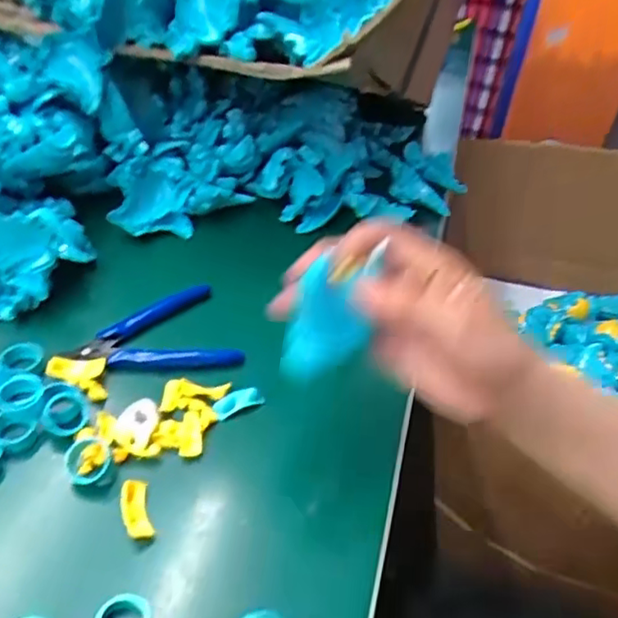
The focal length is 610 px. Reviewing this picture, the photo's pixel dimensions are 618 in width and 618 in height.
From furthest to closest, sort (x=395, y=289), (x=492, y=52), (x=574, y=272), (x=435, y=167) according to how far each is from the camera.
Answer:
(x=492, y=52)
(x=574, y=272)
(x=435, y=167)
(x=395, y=289)

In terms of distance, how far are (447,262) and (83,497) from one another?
0.246 m

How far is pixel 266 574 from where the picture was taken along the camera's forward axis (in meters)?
0.334

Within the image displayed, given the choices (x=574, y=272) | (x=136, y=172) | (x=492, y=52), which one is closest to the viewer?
(x=136, y=172)

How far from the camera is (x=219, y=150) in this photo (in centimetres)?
54.4

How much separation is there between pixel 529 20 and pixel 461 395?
119.1 cm

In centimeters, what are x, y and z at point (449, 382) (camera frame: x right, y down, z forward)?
(7.3, 3.8, 31.6)

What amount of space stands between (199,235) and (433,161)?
0.264 metres

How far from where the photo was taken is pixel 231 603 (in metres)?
0.321

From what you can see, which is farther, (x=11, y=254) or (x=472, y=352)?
(x=11, y=254)

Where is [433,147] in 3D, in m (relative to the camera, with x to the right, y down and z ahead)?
(0.216, -0.280, 1.050)

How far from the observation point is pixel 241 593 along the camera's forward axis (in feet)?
1.071

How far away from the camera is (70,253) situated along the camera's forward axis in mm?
446

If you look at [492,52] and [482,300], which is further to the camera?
[492,52]

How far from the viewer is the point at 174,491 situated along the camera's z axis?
35.1 cm

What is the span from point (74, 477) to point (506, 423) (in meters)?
0.241

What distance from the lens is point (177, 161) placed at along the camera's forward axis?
554mm

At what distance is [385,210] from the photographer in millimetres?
569

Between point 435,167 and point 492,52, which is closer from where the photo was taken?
point 435,167

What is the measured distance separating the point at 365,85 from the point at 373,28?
0.063 m

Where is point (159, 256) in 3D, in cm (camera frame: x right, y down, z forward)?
(-12.9, -4.6, 52.5)

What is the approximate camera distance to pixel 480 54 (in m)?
1.589
